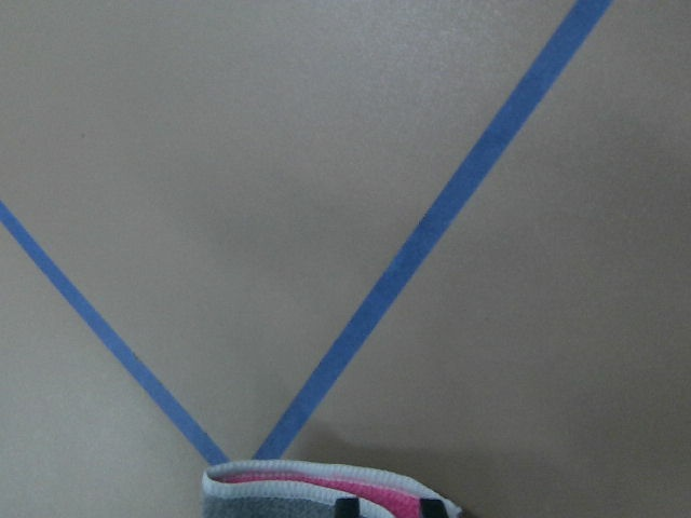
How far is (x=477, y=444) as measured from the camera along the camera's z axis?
18.4cm

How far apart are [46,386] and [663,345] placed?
302 mm

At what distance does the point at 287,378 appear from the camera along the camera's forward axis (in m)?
0.217

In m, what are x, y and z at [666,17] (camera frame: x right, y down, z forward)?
(0.104, -0.077, 0.160)

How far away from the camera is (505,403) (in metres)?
0.180

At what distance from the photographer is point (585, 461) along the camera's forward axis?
0.554 ft

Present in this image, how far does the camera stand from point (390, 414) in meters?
0.198

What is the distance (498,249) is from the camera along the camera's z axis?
0.181 metres

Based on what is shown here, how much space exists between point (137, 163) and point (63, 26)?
0.099 meters

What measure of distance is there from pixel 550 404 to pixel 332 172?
0.399 feet

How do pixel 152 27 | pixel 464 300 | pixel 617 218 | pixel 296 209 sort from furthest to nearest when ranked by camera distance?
pixel 152 27 > pixel 296 209 > pixel 464 300 > pixel 617 218

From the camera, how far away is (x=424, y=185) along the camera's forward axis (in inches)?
7.58

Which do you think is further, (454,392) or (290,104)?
(290,104)

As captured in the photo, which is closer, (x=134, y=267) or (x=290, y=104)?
(x=290, y=104)

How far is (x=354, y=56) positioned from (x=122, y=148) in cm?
13.4

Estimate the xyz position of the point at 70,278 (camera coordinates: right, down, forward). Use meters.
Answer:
(-0.152, 0.012, 0.274)

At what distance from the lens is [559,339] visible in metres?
0.173

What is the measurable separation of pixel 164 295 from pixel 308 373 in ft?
0.284

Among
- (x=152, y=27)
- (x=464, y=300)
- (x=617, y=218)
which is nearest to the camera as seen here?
(x=617, y=218)

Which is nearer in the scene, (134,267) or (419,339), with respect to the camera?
(419,339)

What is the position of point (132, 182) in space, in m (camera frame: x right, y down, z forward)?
(-0.110, -0.038, 0.255)

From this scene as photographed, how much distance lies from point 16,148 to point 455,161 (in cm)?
26.0

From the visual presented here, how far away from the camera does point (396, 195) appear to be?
197 millimetres
